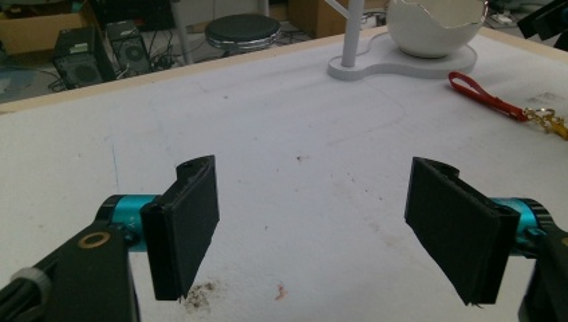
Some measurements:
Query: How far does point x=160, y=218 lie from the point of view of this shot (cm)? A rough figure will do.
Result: About 7cm from the camera.
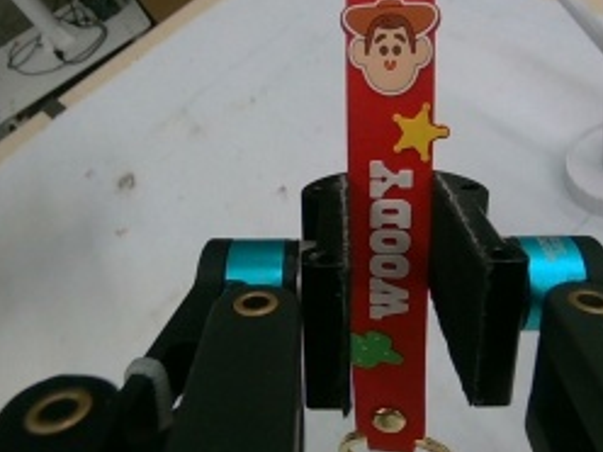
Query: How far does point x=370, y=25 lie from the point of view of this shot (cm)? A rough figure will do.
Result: About 9cm from the camera.
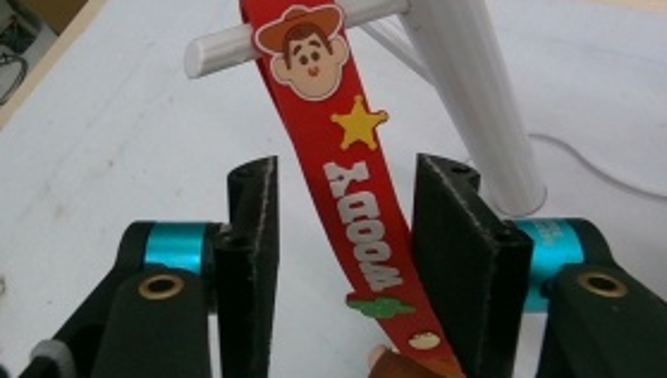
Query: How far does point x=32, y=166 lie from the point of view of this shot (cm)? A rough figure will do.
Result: About 43cm from the camera.
